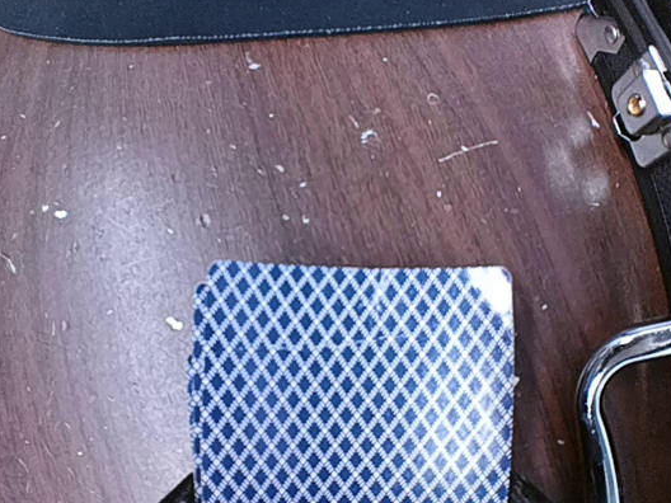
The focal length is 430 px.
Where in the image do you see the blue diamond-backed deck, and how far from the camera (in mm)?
[353,409], 76 mm

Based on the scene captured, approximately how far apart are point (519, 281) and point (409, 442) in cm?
5.1

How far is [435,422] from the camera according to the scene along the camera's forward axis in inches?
2.98

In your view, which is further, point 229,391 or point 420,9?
point 420,9

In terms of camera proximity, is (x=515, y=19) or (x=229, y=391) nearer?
(x=229, y=391)

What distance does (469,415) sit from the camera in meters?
0.08

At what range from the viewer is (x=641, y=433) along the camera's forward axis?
9.2cm

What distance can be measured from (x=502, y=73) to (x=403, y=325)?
8.4cm

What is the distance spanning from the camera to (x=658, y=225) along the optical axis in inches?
3.87

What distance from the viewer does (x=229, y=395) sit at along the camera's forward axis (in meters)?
0.08

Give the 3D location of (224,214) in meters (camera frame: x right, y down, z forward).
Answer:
(-0.028, -0.010, 0.108)

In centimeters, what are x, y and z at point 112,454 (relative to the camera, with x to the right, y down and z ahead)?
(-6.0, 5.3, 9.6)

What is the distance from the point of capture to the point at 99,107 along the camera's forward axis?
0.12 metres

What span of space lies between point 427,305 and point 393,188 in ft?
0.12

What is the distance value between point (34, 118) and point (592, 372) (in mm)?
181

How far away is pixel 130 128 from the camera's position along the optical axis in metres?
0.11

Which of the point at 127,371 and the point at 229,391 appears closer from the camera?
the point at 229,391

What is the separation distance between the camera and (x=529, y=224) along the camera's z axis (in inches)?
4.13
